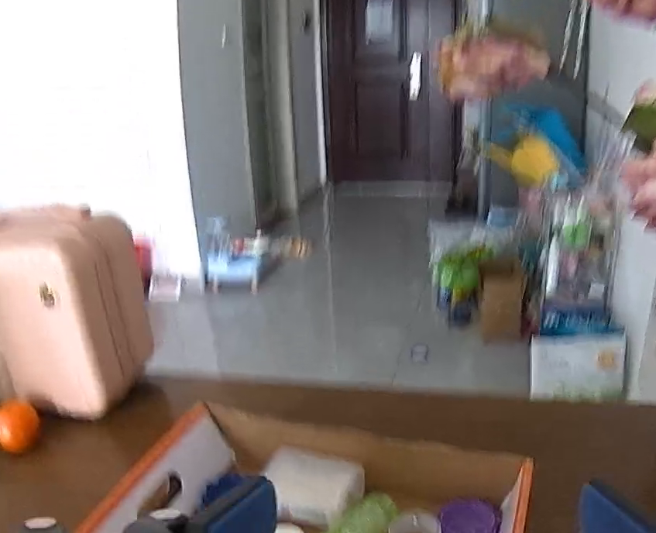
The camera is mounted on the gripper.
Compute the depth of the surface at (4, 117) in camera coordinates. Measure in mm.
3051 mm.
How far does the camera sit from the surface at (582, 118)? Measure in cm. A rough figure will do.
The camera is 268 cm from the surface at (582, 118).
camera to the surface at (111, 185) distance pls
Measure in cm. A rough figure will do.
I'd say 300 cm.
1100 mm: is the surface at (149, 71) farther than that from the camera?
yep
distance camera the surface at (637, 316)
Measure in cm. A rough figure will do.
I'd say 153 cm.
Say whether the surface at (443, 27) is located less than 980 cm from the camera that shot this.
yep
